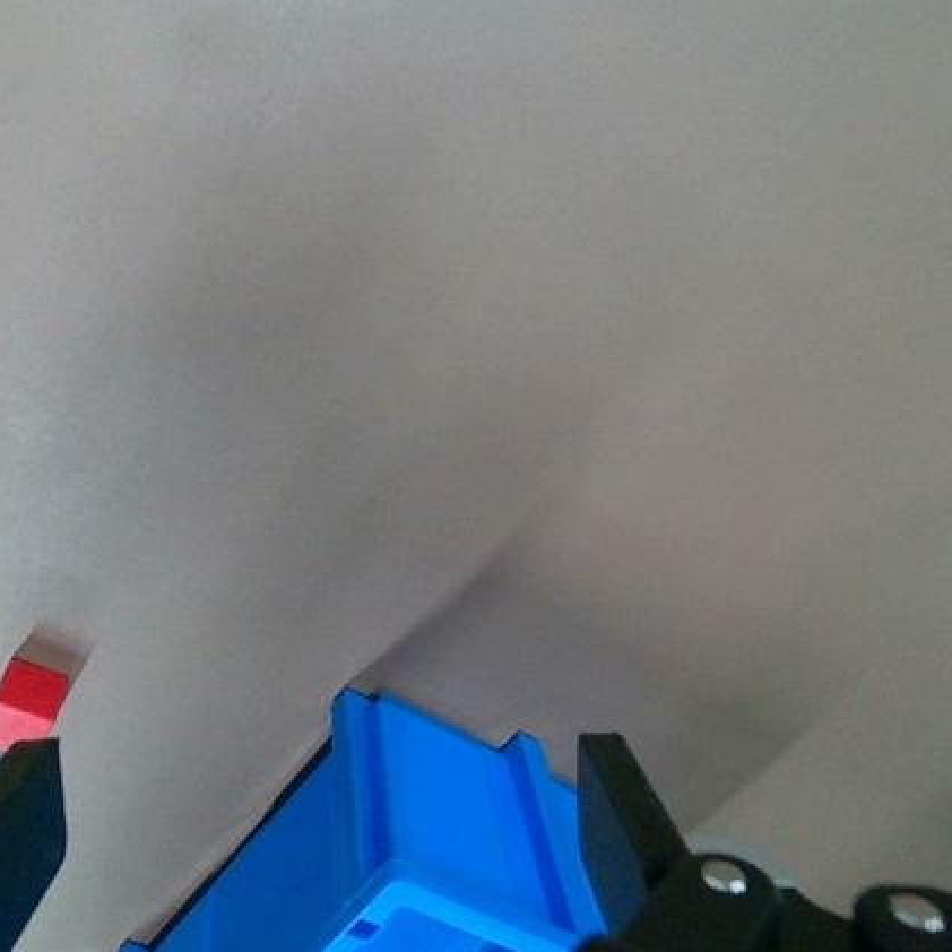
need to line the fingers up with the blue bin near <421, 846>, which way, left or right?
Right, as far as I can tell.
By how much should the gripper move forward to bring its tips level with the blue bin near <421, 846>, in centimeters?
About 25.0 centimeters, forward only.
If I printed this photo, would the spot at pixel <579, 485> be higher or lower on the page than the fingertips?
The spot at pixel <579, 485> is higher in the photo.
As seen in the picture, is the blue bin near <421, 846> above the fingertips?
No.
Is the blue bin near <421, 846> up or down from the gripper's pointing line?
Move down.
